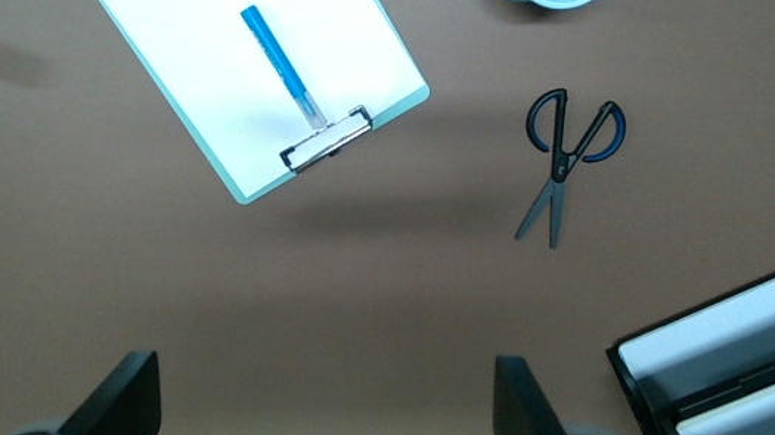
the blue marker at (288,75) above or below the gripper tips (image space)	Above
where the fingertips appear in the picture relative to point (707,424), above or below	Above
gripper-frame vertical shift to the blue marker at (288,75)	9.8 cm up
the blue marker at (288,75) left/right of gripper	Left
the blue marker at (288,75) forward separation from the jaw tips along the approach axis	38.3 cm
